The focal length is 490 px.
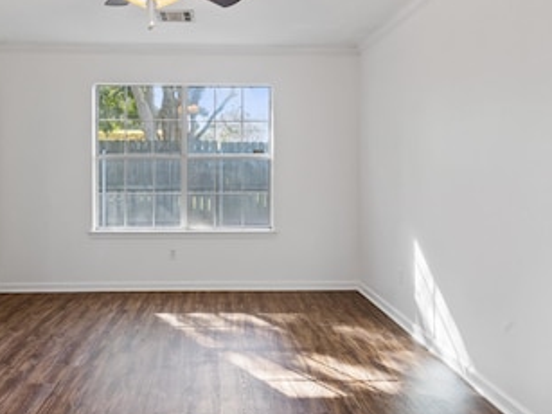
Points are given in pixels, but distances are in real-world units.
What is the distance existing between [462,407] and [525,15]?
2.02 metres

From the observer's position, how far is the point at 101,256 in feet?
15.9

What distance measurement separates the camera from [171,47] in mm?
4672

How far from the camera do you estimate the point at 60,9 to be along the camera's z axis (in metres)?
3.49

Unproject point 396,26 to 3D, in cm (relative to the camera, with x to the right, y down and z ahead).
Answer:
(96, -150, 400)

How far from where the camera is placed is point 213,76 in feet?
15.9

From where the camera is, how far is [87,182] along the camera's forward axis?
476 centimetres

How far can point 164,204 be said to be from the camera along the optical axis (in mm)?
5018

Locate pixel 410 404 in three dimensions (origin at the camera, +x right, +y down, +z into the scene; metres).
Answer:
(0.69, 1.03, 2.81)

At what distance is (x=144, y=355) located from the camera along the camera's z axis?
3.29 m

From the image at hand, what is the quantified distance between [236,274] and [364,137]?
1881 millimetres

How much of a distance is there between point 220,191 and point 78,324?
1.93 meters

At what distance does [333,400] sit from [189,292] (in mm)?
2415

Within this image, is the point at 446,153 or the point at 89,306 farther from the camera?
the point at 89,306

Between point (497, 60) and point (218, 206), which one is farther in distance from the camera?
point (218, 206)

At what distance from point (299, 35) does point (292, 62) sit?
1.63 feet

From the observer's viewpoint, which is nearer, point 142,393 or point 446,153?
point 142,393

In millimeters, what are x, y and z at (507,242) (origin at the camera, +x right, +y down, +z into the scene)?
(1159, 160, 2662)

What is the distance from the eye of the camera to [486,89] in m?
2.79

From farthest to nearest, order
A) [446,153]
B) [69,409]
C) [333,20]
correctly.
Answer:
[333,20]
[446,153]
[69,409]

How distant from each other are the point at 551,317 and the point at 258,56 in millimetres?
3502

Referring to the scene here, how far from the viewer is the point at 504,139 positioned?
2.65 m

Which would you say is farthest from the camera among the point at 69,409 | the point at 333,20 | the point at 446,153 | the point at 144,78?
the point at 144,78
